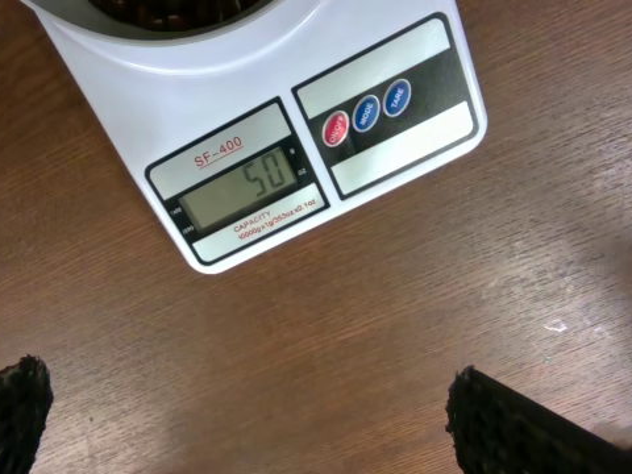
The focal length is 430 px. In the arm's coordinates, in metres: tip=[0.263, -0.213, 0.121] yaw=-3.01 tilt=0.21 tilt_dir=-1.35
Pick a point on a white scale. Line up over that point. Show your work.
White scale: pixel (275, 116)
Going straight down, the gripper lands at: (260, 249)
Gap right in the image: about 0.006 m
Gap up in the image: about 0.062 m
Image right, in the arm's axes = (cos(yaw), sin(yaw)) = (cos(-3.01), sin(-3.01)) = (-0.991, -0.131)
Image up, in the arm's axes = (-sin(yaw), cos(yaw)) = (0.131, -0.991)
Move = gap right * image right + gap up * image up = 0.006 * (-0.991, -0.131) + 0.062 * (0.131, -0.991) = (0.002, -0.062) m
New position = tip + move = (0.263, -0.213) + (0.002, -0.062) = (0.265, -0.275) m
Distance to move = sqrt(0.002^2 + (-0.062)^2) = 0.062 m
Already lined up (within 0.02 m)? 0.062 >= 0.02, so no
